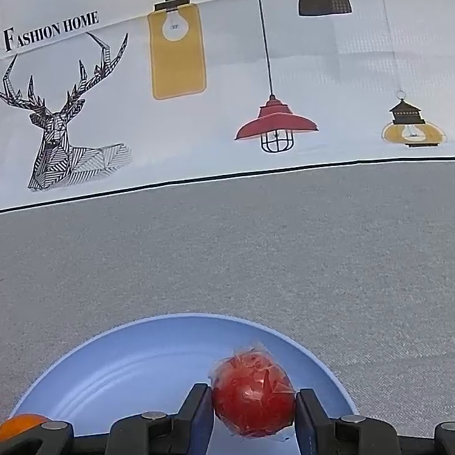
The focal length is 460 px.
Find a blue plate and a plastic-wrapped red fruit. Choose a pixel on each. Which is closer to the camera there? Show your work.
Blue plate: at (138, 367), depth ≈ 26.5 cm
Plastic-wrapped red fruit: at (253, 398), depth ≈ 14.0 cm
Compare the depths: 14.0 < 26.5
Answer: plastic-wrapped red fruit
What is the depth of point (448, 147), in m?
0.40
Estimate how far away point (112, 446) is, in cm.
8.2
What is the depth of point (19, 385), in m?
0.28
